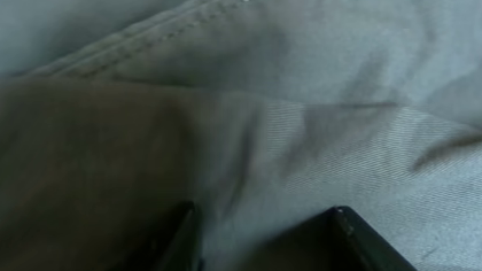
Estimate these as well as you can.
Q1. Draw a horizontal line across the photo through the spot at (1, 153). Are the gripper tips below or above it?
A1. In the photo, the gripper tips are below the spot at (1, 153).

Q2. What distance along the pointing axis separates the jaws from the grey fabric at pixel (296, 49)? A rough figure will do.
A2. I'd say 3 cm.

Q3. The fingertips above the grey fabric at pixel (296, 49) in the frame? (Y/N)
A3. N.

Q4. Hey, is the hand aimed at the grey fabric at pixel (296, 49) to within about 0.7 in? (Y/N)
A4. N

